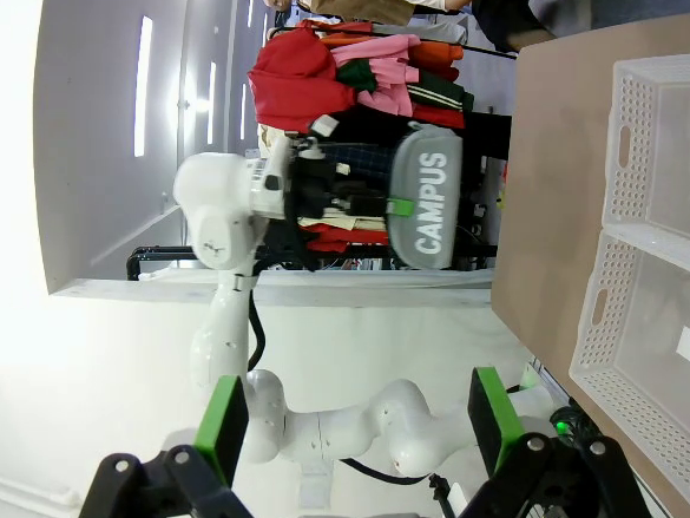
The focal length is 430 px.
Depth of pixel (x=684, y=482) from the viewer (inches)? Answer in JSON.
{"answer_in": 11.6}

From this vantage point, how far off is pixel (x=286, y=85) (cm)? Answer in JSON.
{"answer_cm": 159.6}

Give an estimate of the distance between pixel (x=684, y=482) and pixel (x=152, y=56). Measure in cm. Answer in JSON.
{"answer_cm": 344.7}

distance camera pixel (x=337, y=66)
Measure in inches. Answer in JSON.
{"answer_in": 62.1}

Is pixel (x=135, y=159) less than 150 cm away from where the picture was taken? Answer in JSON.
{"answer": false}

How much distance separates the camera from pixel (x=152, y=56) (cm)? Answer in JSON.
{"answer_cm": 269.7}

